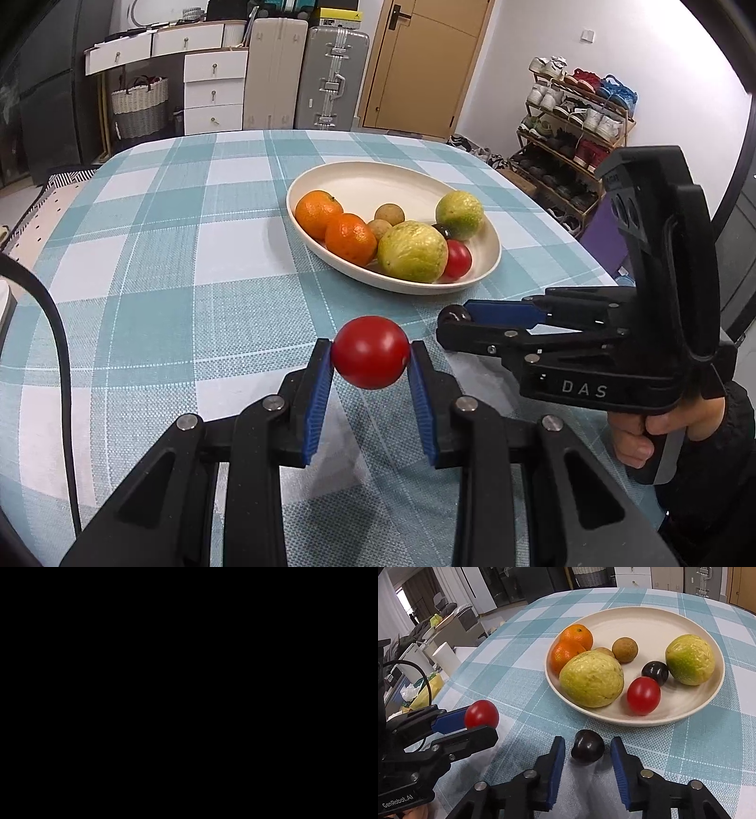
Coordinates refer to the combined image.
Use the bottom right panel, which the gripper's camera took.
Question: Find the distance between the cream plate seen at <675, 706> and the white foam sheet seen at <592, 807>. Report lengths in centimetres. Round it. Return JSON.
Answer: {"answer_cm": 11}

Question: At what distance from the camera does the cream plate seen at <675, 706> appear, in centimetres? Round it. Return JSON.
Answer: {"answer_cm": 14}

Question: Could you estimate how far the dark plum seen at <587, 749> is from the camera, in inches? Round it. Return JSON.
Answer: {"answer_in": 5}

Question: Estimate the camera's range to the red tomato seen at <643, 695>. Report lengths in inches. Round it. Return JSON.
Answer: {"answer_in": 5}

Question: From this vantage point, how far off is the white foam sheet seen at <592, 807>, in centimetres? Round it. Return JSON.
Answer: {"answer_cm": 11}

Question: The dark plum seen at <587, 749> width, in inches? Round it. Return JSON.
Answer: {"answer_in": 1}

